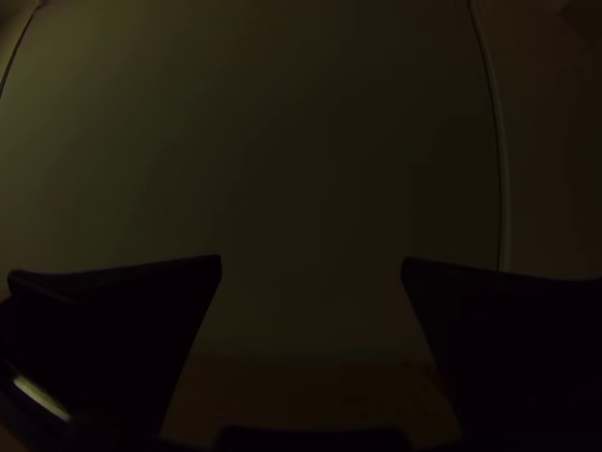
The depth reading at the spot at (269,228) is 60cm.
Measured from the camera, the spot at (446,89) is 62cm away.
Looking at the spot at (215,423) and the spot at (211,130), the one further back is the spot at (211,130).
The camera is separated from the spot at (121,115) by 60cm.
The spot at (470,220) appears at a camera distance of 61cm.
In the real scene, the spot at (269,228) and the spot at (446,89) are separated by 56cm, point to point.
